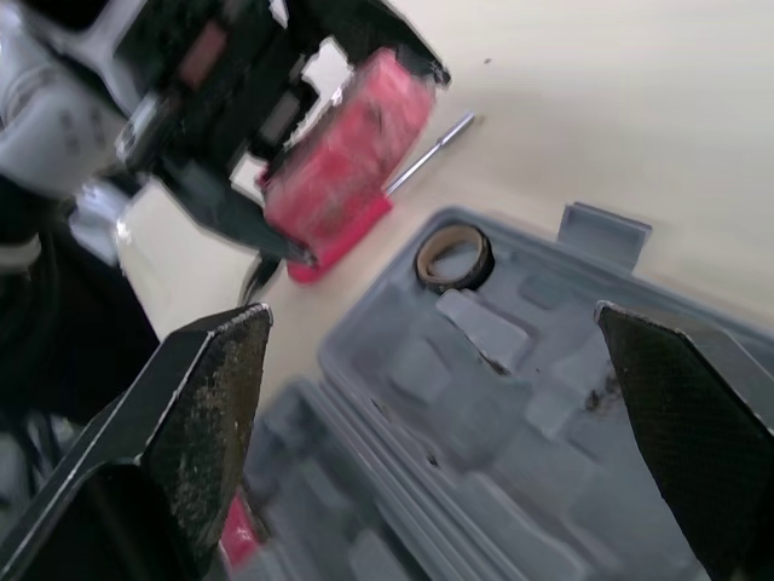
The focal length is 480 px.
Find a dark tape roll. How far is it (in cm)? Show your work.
Position in the image: (455, 235)
Edges: (415, 264), (491, 252)
Size in the image = sqrt((491 - 415)**2 + (264 - 252)**2) = 77 px
True size ~ 4.2 cm
Distance from the camera = focal length * true size / size in the image = 480 * 4.2 / 77 = 26.2 cm
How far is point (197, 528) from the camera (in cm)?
6.3
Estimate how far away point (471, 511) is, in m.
0.172
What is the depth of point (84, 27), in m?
0.147
